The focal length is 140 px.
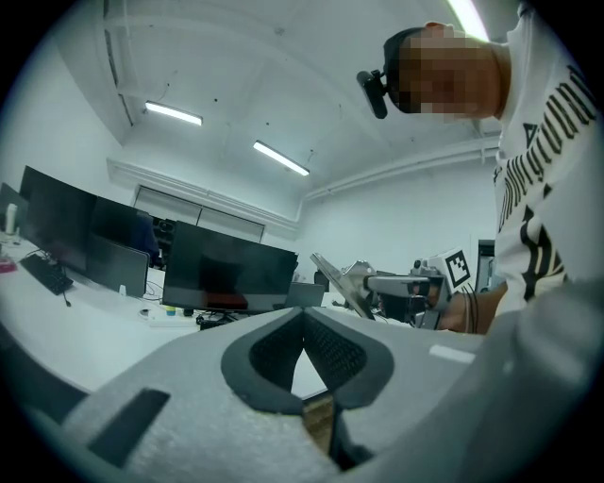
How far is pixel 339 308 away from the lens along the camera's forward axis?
1.31 m

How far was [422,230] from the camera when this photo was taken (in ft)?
5.91

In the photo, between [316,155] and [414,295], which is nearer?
[414,295]

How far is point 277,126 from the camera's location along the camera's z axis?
2.38 meters

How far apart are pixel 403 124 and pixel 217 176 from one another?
4104 mm

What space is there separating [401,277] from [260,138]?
141.04 inches

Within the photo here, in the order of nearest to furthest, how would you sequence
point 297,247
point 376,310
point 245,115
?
1. point 376,310
2. point 245,115
3. point 297,247

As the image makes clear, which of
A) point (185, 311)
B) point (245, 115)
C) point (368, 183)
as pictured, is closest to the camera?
point (185, 311)

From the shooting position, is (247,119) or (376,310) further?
(247,119)

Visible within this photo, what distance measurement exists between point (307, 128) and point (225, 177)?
7.766 feet

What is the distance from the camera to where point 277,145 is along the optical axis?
113.91 inches

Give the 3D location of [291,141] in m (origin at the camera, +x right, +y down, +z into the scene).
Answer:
(-0.235, -2.112, 2.707)

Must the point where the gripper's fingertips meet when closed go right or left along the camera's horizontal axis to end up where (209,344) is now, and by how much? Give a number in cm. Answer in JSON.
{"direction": "left", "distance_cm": 5.6}

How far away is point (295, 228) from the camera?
447.9 centimetres

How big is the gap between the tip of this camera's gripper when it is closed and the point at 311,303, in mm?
1066

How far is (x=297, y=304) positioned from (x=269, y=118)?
3.09 meters

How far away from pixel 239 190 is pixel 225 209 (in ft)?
2.14

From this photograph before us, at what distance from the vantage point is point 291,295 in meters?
0.97

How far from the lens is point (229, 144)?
9.578ft

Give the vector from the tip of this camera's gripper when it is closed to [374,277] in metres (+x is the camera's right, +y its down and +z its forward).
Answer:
(0.123, 0.017, 0.128)

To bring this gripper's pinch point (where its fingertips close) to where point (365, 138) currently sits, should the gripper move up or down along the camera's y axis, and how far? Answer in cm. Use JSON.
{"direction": "up", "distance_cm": 192.6}

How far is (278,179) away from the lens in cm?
409.7

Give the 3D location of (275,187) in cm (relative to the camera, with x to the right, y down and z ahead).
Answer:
(-80.6, -154.9, 407.3)

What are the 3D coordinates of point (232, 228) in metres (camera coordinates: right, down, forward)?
(-1.950, -0.288, 3.765)

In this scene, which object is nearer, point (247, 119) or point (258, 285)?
point (258, 285)

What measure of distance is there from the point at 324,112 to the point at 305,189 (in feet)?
8.44

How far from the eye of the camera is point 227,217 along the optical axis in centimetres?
368.4
